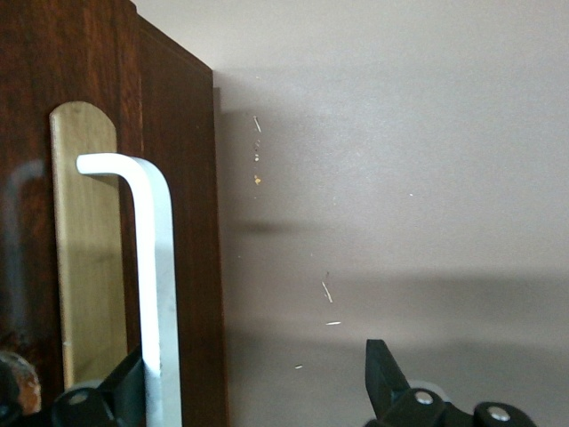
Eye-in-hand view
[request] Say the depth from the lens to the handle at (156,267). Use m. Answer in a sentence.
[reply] The depth of the handle at (156,267) is 0.123 m.
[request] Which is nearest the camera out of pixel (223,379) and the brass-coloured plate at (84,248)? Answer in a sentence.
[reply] The nearer to the camera, of pixel (223,379) and the brass-coloured plate at (84,248), is the brass-coloured plate at (84,248).
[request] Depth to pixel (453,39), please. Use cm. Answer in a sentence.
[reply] From the lens, pixel (453,39) is about 23.1 cm away.
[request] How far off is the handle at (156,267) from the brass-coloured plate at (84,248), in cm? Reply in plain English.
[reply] Straight-line distance, the brass-coloured plate at (84,248) to the handle at (156,267): 3.8 cm.
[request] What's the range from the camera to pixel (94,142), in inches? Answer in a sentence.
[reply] In camera coordinates, pixel (94,142) has a depth of 5.7 in.
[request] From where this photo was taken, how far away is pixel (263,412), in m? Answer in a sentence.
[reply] The z-distance from the camera to pixel (263,412) is 0.284 m.
